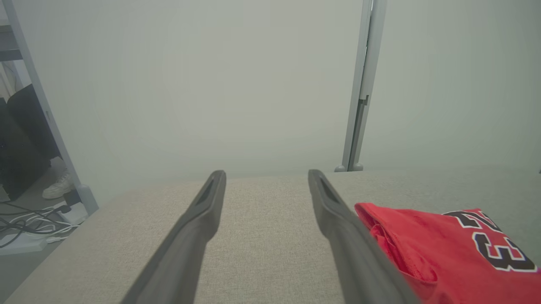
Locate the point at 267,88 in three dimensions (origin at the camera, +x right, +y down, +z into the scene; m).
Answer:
(-0.011, -0.242, 0.682)

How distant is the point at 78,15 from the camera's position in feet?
1.771

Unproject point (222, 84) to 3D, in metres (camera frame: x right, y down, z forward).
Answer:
(-0.155, -0.248, 0.664)

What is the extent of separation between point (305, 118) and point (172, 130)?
464 millimetres

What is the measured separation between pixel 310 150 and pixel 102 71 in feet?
2.385

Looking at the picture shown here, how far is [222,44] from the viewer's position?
2.029 feet

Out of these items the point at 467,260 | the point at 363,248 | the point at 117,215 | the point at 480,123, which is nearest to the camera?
the point at 363,248

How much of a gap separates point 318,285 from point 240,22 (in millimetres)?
678

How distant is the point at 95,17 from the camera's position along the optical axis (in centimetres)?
54.9

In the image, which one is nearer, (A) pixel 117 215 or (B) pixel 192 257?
(B) pixel 192 257

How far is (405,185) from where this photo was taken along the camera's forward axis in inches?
17.13

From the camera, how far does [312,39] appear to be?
63.9 cm

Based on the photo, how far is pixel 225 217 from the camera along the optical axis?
0.352 meters

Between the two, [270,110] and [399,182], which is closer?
[399,182]

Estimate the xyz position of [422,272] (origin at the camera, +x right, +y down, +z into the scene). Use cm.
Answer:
(13.9, 10.2, 18.4)

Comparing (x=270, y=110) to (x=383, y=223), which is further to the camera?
(x=270, y=110)

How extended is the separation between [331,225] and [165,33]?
72.8 centimetres

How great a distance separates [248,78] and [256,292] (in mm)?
602

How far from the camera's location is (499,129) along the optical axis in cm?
81.6

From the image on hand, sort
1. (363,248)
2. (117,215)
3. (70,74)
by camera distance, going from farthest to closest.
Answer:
(70,74) → (117,215) → (363,248)

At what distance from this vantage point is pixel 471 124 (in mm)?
797

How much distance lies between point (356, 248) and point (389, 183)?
1.462 ft

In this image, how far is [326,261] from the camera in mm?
267
